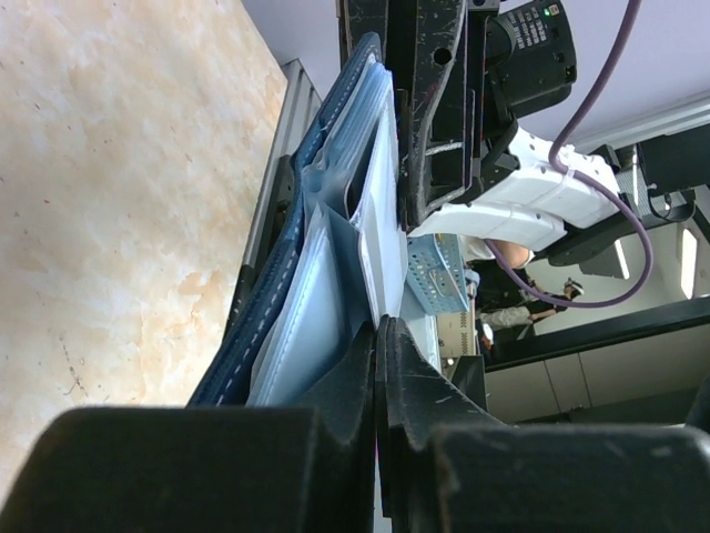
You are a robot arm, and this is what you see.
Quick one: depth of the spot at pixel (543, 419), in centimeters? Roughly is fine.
3 cm
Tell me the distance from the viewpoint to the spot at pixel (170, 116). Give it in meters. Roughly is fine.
0.38 m
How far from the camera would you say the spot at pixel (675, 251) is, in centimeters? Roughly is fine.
420 cm
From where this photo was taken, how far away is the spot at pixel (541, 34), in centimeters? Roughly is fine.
28 cm
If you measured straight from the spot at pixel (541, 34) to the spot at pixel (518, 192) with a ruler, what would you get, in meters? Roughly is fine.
0.17 m
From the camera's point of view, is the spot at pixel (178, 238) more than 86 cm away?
no
